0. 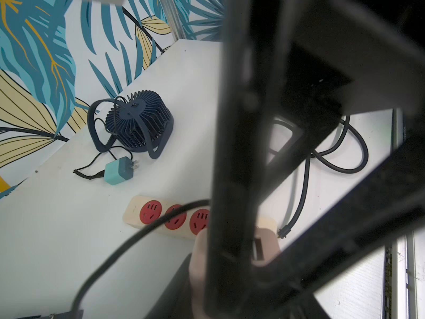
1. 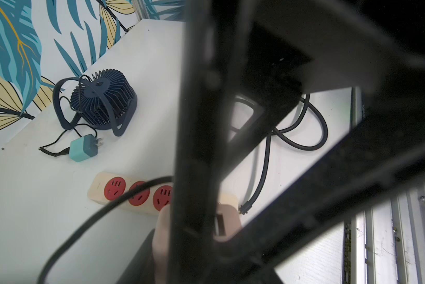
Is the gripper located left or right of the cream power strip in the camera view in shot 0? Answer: Right
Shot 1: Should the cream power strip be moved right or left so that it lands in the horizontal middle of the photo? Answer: Right
